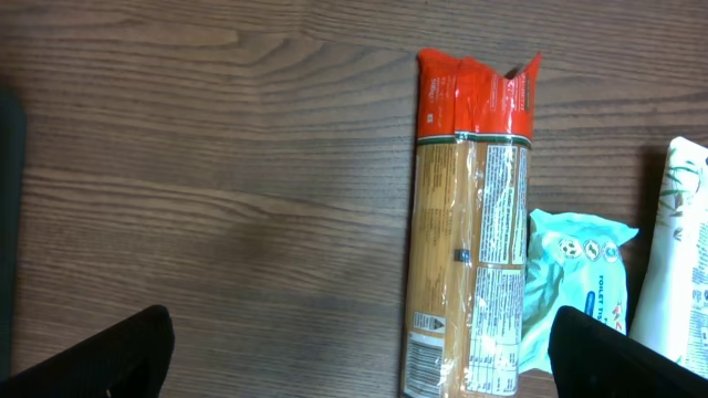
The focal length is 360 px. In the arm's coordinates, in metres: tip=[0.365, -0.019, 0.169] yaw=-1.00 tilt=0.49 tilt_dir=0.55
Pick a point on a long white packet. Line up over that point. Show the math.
Long white packet: pixel (669, 325)
Where the gripper would land: (349, 253)
Gap right in the picture ≈ 0.208 m
Gap up in the picture ≈ -0.040 m
Picture right, in the arm's axes = (cos(yaw), sin(yaw)) = (cos(-1.00), sin(-1.00)) = (0.540, -0.841)
Picture up, in the arm's axes = (-sin(yaw), cos(yaw)) = (0.841, 0.540)
Move = gap right · picture right + gap up · picture up = 0.208 · (0.540, -0.841) + (-0.040) · (0.841, 0.540) = (0.079, -0.197) m
Goal = tip + move = (0.365, -0.019) + (0.079, -0.197) = (0.444, -0.216) m
Distance to move = √(0.079² + (-0.197)²) = 0.212 m
Lined up before the move (within 0.02 m)? 0.212 ≥ 0.02, so no
